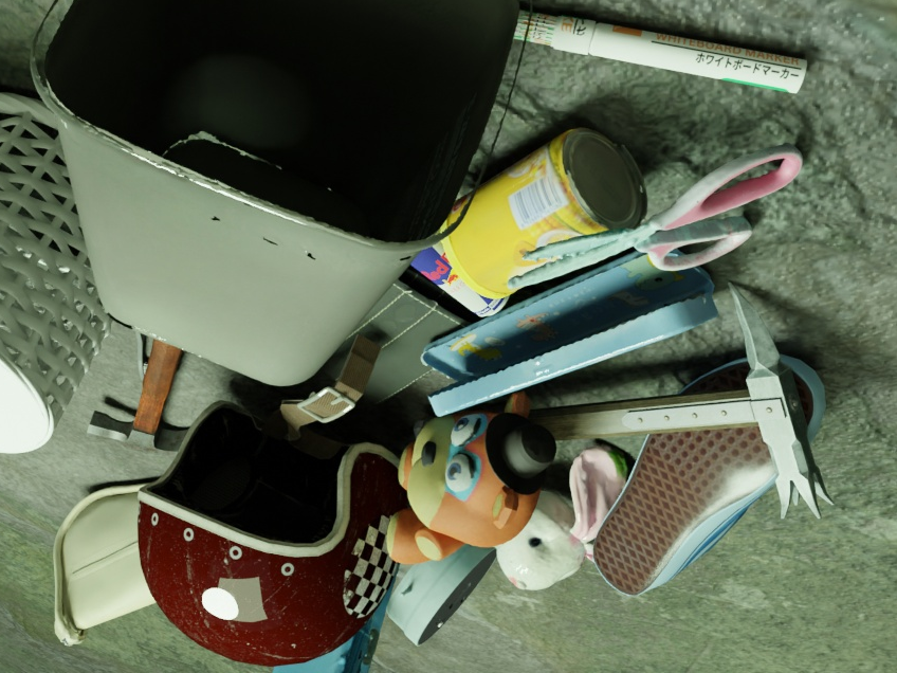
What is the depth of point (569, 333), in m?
0.617
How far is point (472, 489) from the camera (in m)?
0.659
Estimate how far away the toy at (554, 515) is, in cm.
82.4
